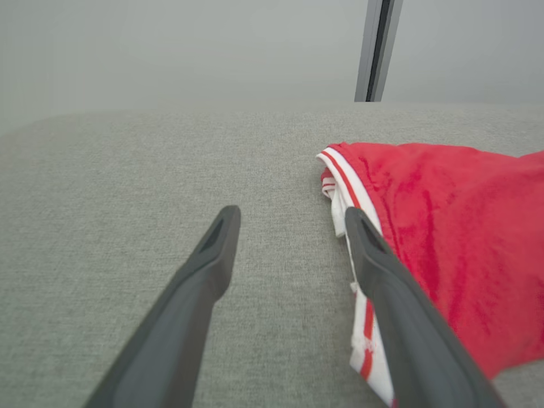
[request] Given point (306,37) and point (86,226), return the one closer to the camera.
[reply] point (86,226)
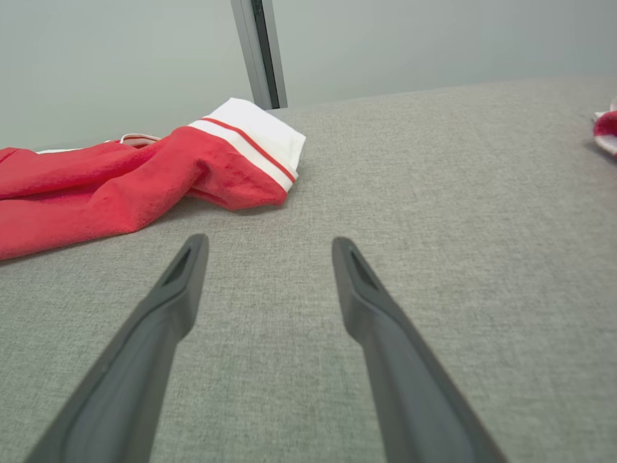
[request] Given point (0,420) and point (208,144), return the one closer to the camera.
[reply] point (0,420)
